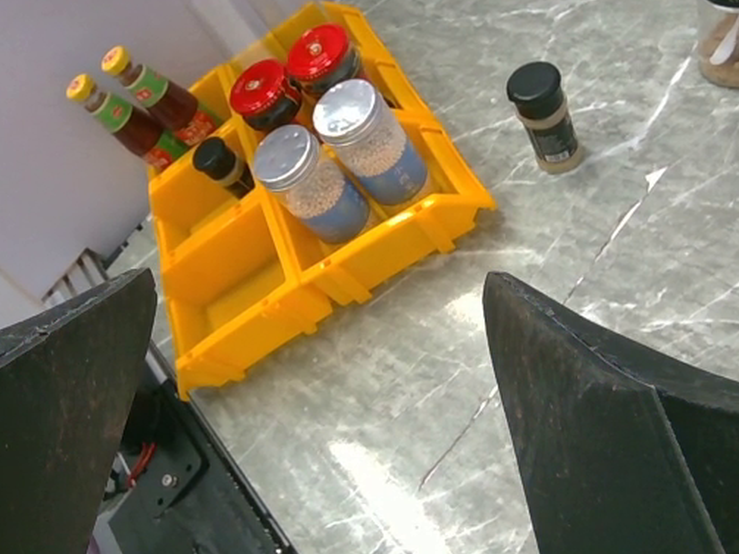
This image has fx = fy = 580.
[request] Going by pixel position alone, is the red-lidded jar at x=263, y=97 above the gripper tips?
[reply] yes
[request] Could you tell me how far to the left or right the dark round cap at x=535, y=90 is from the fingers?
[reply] 15.5cm right
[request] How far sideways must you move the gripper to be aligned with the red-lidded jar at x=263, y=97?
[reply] 6.6cm left
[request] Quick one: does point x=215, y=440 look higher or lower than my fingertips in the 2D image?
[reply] lower
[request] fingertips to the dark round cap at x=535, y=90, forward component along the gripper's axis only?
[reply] 27.1cm
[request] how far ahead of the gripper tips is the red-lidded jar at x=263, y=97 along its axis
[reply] 35.4cm
